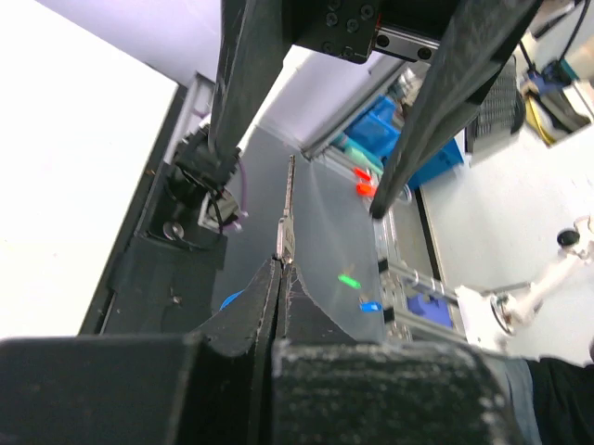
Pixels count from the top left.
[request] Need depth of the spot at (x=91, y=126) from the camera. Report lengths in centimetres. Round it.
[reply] 55 centimetres.
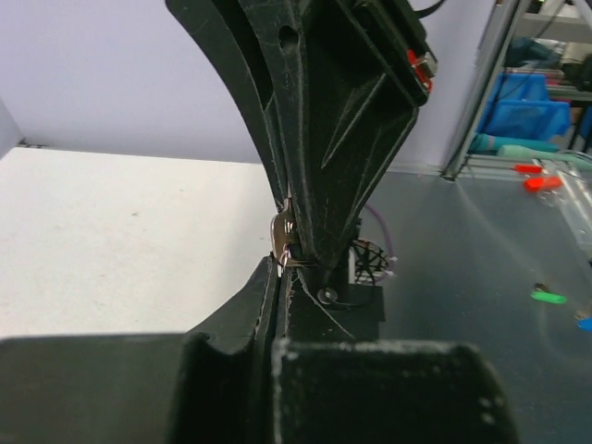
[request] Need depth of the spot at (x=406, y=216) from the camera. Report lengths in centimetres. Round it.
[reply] 71 centimetres.
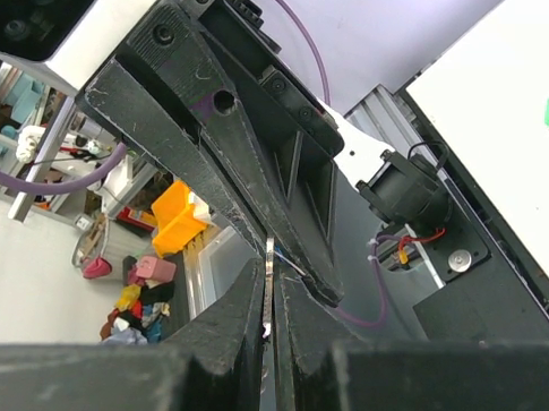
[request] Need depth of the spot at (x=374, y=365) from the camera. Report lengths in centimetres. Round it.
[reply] 3 centimetres.
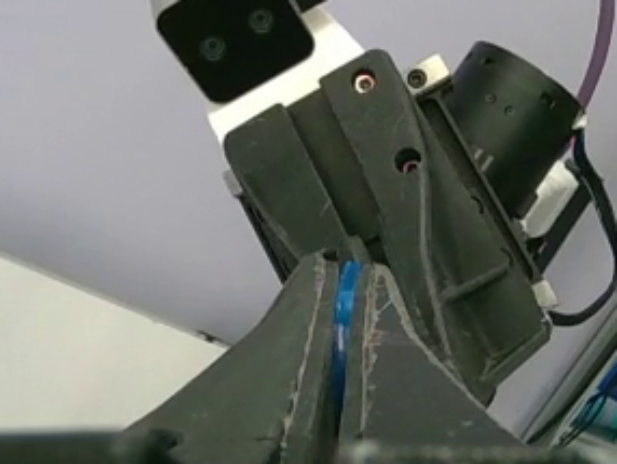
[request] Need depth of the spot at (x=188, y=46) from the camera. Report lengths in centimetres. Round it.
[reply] 28 centimetres.
